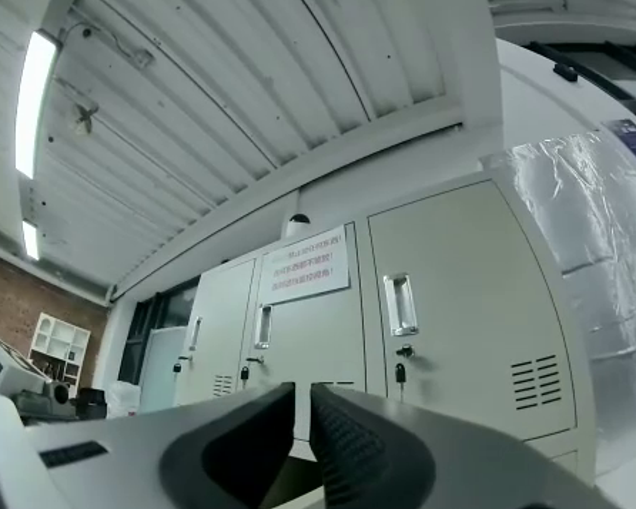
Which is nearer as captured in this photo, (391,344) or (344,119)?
(391,344)

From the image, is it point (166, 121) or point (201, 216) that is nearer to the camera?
point (166, 121)

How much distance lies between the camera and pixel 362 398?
8.3 centimetres

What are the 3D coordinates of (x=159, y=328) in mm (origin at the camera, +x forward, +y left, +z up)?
(2378, 2162, -970)

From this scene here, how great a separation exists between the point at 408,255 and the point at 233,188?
5.554 ft

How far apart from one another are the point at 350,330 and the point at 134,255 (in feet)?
11.03

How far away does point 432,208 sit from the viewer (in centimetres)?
38.9

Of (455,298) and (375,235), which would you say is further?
(375,235)

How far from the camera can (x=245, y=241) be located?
6.039ft

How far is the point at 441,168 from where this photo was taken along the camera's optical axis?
98.9 cm

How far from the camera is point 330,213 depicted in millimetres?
1235

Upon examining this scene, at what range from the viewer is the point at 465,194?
0.37m

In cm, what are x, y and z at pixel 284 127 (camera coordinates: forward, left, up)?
(132.2, 20.9, 83.9)

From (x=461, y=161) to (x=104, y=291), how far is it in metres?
5.71

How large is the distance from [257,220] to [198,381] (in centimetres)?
134.2

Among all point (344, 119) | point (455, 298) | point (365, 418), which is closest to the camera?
point (365, 418)

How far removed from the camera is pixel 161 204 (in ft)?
5.81

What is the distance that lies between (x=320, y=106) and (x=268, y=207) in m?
0.77

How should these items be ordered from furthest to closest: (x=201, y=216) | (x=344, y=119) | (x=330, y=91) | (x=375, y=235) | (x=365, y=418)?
(x=201, y=216) → (x=344, y=119) → (x=330, y=91) → (x=375, y=235) → (x=365, y=418)

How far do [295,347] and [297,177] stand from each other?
125.7cm

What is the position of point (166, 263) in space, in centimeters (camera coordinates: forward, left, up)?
(218.2, 177.1, -6.6)

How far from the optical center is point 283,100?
3.857ft

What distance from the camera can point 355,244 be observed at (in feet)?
1.44
